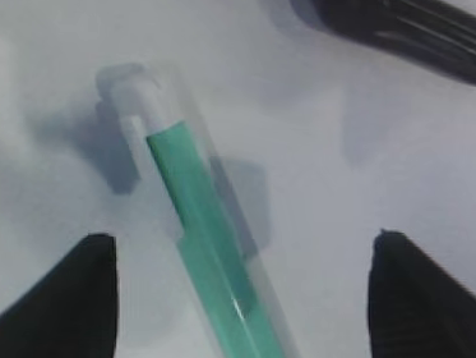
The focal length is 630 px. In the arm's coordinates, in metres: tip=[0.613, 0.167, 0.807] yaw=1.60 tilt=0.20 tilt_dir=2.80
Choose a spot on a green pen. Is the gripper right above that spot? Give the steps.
Green pen: pixel (209, 249)
Going straight down, the gripper lands at: (235, 235)
Offset right in the image ≈ -0.006 m
Offset up in the image ≈ -0.003 m
Image right, in the arm's axes = (cos(yaw), sin(yaw)) = (cos(1.60), sin(1.60)) = (-0.029, 1.000)
Image up, in the arm's axes = (-sin(yaw), cos(yaw)) = (-1.000, -0.029)
Move = offset right × image right + offset up × image up = -0.006 × (-0.029, 1.000) + (-0.003) × (-1.000, -0.029) = (0.003, -0.006) m
Target = tip + move = (0.613, 0.167) + (0.003, -0.006) = (0.616, 0.161) m
Length of the move = √(0.003² + (-0.006)²) = 0.007 m
Lined up (within 0.02 m)? 0.007 < 0.02, so yes
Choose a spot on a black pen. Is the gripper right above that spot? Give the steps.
Black pen: pixel (363, 5)
Going straight down, the gripper lands at: (235, 235)
Offset right in the image ≈ 0.028 m
Offset up in the image ≈ 0.051 m
Image right, in the arm's axes = (cos(yaw), sin(yaw)) = (cos(1.60), sin(1.60)) = (-0.029, 1.000)
Image up, in the arm's axes = (-sin(yaw), cos(yaw)) = (-1.000, -0.029)
Move = offset right × image right + offset up × image up = 0.028 × (-0.029, 1.000) + 0.051 × (-1.000, -0.029) = (-0.052, 0.027) m
Target = tip + move = (0.613, 0.167) + (-0.052, 0.027) = (0.561, 0.194) m
Length of the move = √((-0.052)² + 0.027²) = 0.059 m
Lined up (within 0.02 m)? 0.059 ≥ 0.02, so no
